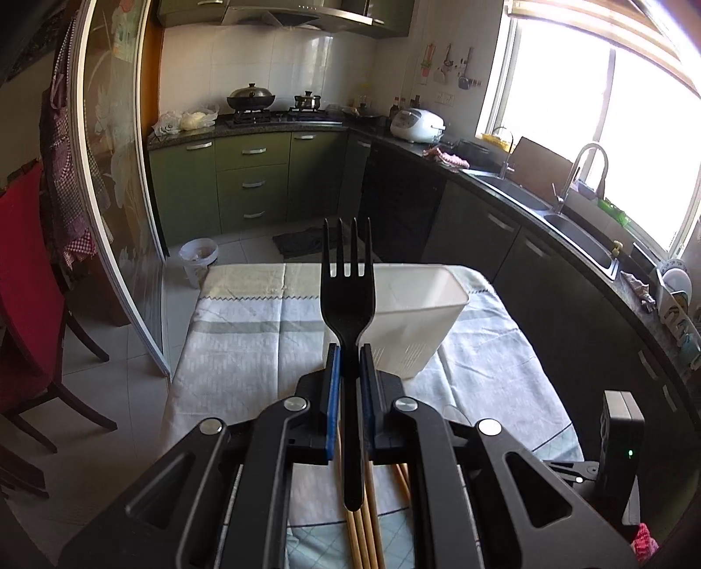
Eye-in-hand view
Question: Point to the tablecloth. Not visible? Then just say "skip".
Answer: (x=246, y=333)

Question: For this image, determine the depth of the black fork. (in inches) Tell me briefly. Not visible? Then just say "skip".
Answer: 5.0in from the camera.

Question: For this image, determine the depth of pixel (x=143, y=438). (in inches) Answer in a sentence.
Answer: The camera is 28.2in from pixel (x=143, y=438).

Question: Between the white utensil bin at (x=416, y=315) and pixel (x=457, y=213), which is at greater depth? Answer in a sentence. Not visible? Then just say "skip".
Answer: The more distant is pixel (x=457, y=213).

